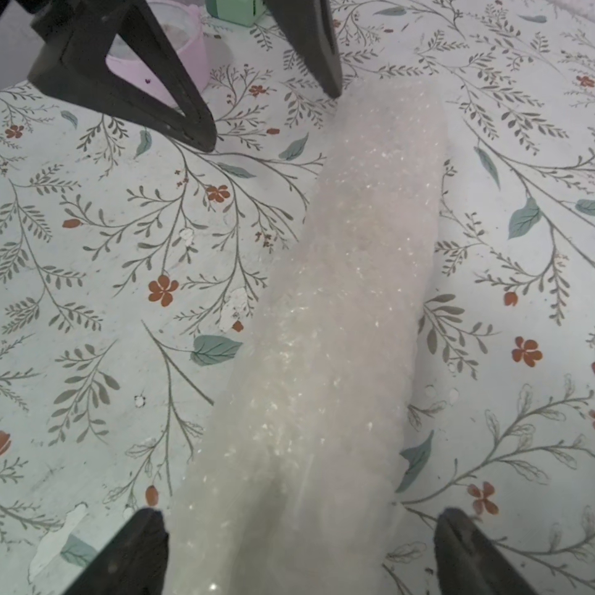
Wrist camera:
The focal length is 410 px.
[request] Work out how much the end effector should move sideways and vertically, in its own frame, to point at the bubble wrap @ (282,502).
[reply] 0.3 in to the left, then 1.1 in down
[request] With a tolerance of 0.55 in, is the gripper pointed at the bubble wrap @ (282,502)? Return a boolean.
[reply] False
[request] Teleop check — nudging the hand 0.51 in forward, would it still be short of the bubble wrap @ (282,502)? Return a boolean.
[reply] True
